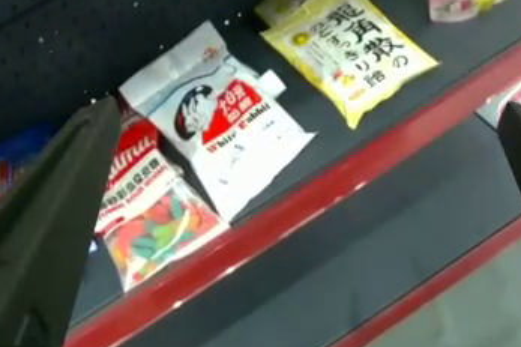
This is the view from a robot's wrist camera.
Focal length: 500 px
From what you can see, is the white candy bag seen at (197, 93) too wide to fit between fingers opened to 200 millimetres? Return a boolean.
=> False
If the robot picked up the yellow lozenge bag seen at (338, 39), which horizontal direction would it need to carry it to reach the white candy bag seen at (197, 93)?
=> Left.
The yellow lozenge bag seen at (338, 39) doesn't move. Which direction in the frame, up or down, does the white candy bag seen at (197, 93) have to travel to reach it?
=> Up.
